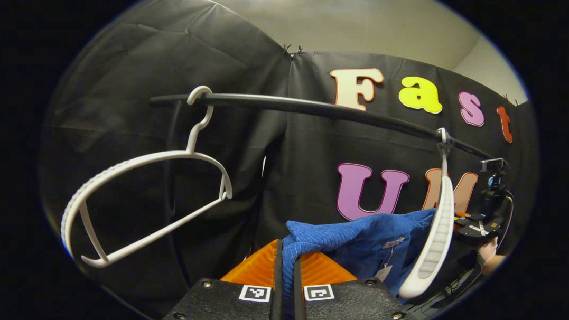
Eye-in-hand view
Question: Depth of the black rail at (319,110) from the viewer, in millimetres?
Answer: 169mm.

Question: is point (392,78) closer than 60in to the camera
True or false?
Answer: True.

